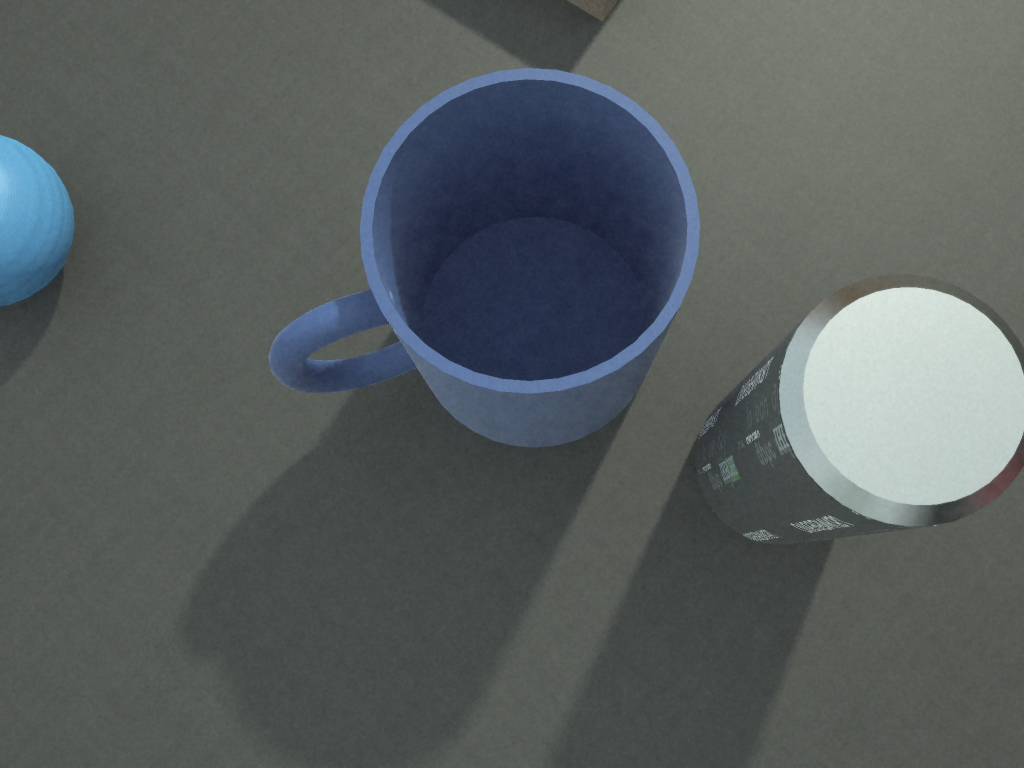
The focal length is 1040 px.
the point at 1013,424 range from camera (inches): 8
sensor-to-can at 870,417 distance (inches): 8
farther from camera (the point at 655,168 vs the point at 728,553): point at 728,553
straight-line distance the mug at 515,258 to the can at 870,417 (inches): 7
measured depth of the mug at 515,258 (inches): 14
